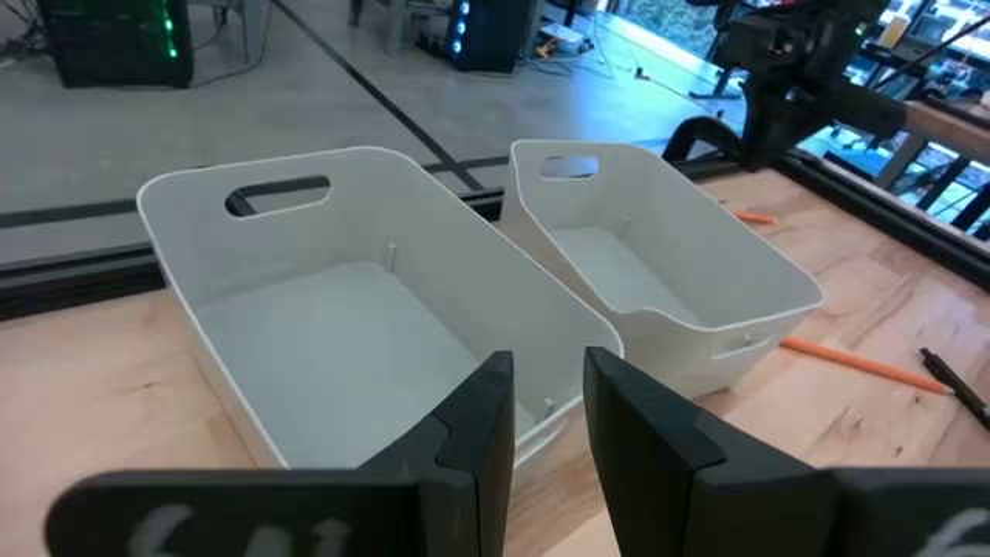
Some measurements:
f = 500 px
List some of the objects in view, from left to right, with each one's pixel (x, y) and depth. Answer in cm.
1. black computer tower: [90, 42], 191.4 cm
2. white plastic bin: [328, 328], 28.5 cm
3. black computer tower: [488, 36], 311.8 cm
4. white plastic bin: [695, 297], 39.5 cm
5. orange marker: [808, 347], 39.0 cm

